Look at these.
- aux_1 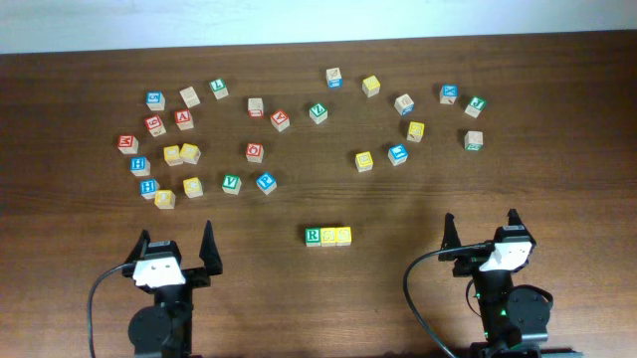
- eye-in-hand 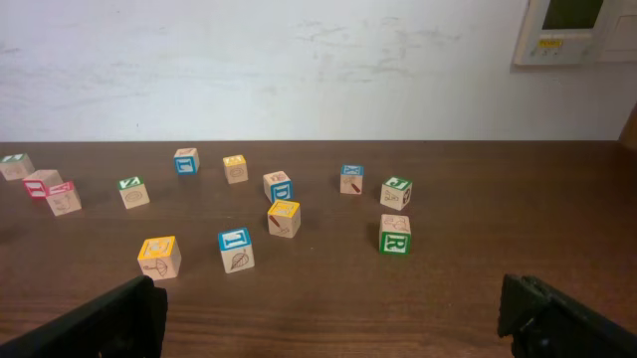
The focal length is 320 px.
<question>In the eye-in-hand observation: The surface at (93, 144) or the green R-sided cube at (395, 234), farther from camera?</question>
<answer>the surface at (93, 144)</answer>
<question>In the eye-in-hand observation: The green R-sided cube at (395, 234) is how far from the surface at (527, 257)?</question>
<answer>approximately 14.5 cm</answer>
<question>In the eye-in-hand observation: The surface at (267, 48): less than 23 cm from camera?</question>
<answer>no</answer>
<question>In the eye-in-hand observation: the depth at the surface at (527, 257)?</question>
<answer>approximately 34.0 cm</answer>
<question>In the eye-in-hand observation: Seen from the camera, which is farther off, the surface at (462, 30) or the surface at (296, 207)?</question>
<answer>the surface at (462, 30)</answer>
